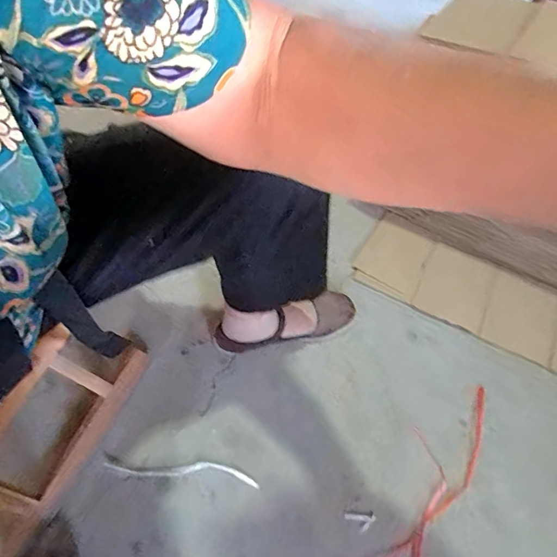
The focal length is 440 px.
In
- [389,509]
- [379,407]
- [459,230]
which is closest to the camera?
[389,509]

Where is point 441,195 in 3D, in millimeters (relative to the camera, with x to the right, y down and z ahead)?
(73, -37, 195)

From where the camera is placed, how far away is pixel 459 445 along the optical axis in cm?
61.9

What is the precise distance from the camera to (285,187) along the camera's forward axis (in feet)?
1.097

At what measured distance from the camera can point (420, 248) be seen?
73.8cm

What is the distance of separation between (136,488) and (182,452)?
0.075 metres

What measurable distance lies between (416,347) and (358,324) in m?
0.097

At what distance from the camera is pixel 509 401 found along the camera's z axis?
64.0cm

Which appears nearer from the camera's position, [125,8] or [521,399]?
[125,8]

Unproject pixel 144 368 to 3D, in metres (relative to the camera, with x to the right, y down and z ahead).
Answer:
(-0.201, 0.136, 0.659)

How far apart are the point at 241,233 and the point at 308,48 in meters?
0.175

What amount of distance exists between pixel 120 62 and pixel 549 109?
17.3 cm

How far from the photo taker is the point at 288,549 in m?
0.570

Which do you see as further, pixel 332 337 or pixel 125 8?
pixel 332 337

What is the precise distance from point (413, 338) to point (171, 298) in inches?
15.45

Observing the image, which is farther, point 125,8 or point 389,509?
point 389,509

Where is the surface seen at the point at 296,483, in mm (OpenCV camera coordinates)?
(25, 285, 607)

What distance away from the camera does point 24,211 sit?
0.249m

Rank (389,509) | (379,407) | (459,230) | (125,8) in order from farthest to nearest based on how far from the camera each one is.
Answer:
1. (459,230)
2. (379,407)
3. (389,509)
4. (125,8)

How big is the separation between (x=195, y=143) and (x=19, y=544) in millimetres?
557

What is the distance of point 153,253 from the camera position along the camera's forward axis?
37.6 cm

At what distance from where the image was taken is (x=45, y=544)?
1.797 feet

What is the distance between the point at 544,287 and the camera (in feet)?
2.340
